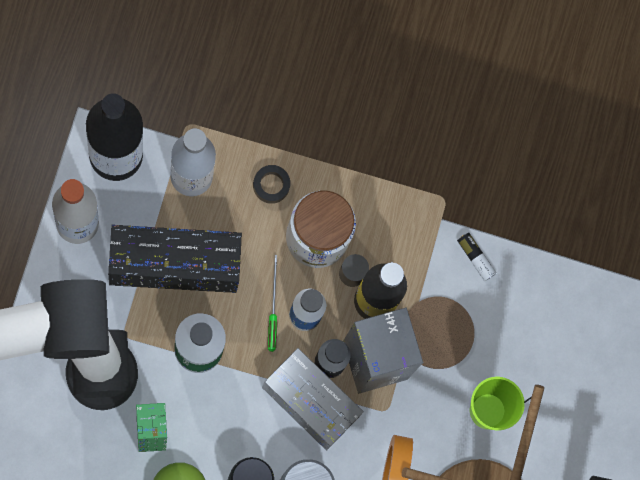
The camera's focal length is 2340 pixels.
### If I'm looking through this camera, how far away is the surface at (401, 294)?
Looks like 3.14 metres.

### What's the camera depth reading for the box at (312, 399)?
Roughly 3.19 metres from the viewpoint.

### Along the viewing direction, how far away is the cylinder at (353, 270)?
Depth: 3.25 metres.

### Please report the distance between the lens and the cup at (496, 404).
3.13 metres, roughly.

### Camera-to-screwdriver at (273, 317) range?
Depth: 3.27 metres.

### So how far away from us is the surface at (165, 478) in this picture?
3.16 metres.

